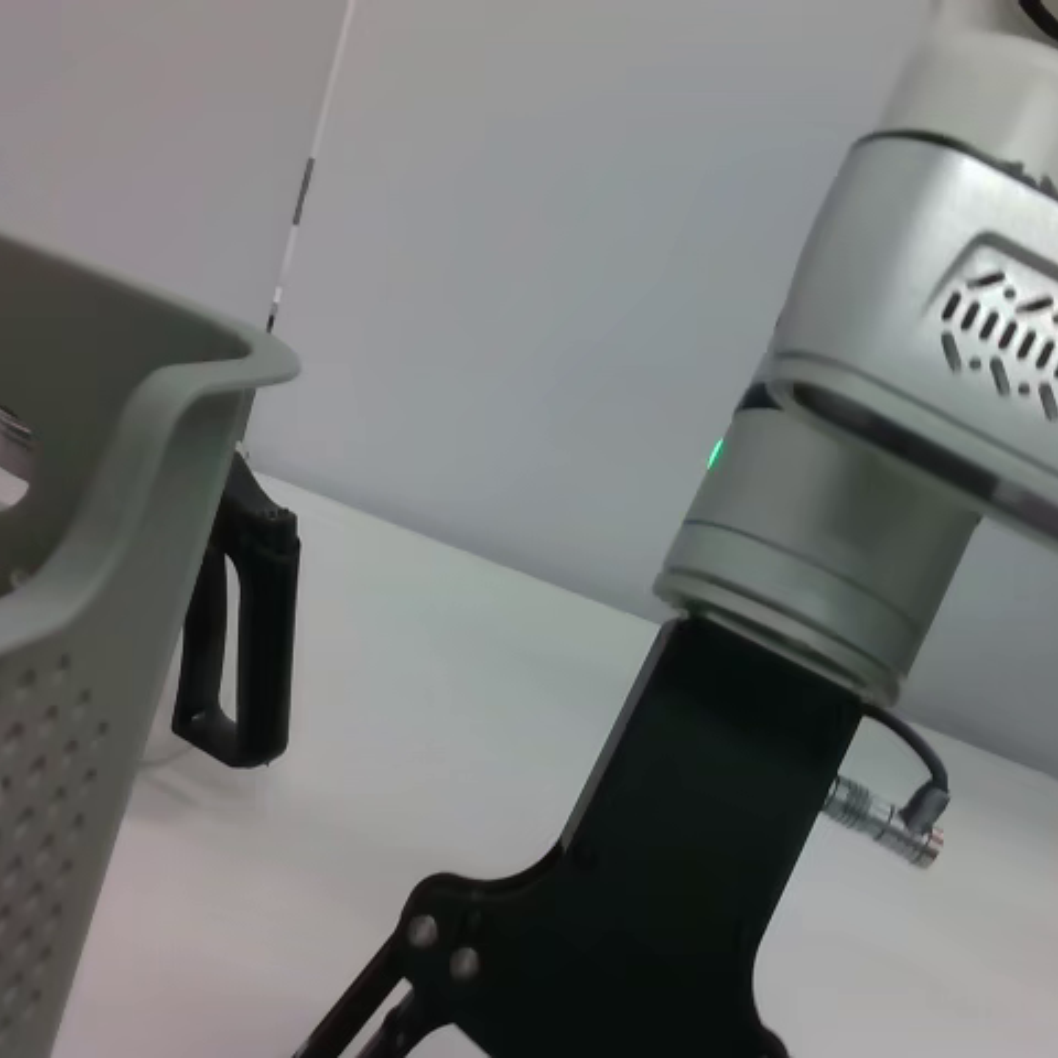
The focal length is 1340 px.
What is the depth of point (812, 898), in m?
0.556
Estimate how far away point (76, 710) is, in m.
0.244
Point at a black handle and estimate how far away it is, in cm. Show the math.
Pixel: (256, 534)
Edges: (226, 764), (261, 490)
Apparent size = √((261 - 226)² + (764 - 490)²) = 276 px
Physical size ≈ 9.6 cm
Distance = focal length × physical size / apparent size = 1340 × 9.6 / 276 = 46.6 cm
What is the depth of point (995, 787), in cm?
75.9
